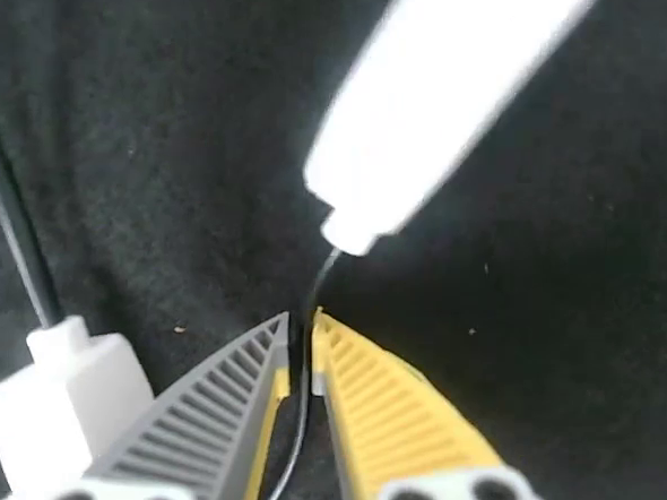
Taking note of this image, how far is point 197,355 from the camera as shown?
0.123 metres

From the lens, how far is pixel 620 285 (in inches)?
4.56

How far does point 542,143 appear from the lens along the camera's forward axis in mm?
108

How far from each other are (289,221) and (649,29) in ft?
0.267

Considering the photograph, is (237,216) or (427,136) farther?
(237,216)

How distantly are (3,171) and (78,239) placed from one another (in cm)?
2.0

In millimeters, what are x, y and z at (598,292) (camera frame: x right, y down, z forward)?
(59, 9, 116)

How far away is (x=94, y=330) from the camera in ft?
0.400

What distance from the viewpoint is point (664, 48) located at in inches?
4.07

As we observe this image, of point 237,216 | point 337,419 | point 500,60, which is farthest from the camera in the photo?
point 237,216

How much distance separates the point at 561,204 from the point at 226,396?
0.080 metres

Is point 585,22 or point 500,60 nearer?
point 500,60

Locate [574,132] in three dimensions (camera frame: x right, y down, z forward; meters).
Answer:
(0.050, -0.024, 0.108)

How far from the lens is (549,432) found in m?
0.126

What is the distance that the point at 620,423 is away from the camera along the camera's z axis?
0.124 metres

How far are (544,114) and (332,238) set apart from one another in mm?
52

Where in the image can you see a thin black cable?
(317, 279)

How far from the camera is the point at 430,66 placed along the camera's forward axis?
72mm
